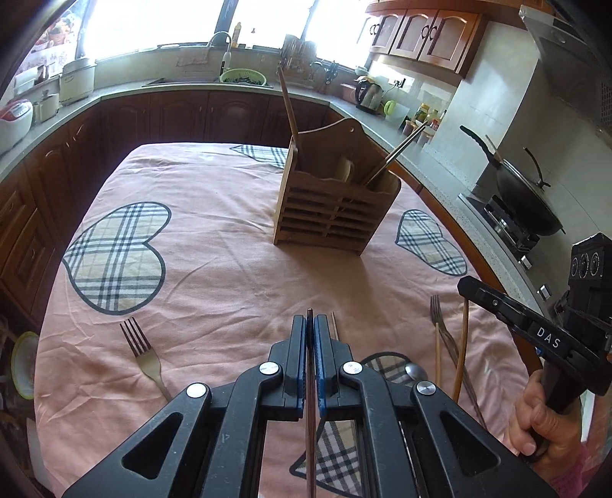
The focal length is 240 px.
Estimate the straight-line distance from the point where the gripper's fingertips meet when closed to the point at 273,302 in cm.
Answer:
17.6

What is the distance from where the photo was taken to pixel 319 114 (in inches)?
56.87

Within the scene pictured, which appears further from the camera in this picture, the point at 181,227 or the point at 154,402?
the point at 181,227

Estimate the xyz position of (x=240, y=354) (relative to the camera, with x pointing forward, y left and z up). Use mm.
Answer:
(243, 71, -102)

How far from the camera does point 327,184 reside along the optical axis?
301mm

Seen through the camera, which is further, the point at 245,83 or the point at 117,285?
the point at 245,83

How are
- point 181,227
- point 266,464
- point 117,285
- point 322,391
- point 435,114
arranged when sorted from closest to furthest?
point 322,391 → point 266,464 → point 117,285 → point 181,227 → point 435,114

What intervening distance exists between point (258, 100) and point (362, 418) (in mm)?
1611

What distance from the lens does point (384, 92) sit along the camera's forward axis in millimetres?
1600

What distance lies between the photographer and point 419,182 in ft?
2.462

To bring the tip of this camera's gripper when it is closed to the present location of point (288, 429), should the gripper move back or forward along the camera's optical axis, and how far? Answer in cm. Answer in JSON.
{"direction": "forward", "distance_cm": 7.2}

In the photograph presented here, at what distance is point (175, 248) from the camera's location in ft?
1.021

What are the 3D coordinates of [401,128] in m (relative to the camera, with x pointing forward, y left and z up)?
(1.359, -0.625, 0.861)

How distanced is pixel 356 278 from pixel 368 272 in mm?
28

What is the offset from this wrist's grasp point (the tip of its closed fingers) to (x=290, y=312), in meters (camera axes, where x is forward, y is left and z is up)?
(0.167, 0.019, -0.029)

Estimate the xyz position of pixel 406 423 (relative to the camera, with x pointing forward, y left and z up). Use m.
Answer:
(0.061, -0.032, -0.052)

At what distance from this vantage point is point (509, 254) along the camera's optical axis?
1.845 feet

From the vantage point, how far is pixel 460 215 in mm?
619

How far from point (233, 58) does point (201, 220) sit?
1.870 meters

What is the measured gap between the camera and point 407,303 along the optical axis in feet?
1.177

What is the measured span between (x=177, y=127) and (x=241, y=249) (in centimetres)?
142.1

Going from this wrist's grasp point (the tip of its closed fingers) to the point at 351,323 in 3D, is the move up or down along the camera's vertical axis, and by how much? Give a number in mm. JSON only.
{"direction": "down", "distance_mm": 47}

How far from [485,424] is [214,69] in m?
2.058

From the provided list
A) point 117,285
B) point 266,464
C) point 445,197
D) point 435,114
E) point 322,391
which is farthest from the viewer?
point 435,114

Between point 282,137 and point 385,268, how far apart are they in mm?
1417

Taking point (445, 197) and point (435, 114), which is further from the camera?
point (435, 114)

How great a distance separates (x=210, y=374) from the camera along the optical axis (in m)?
0.218
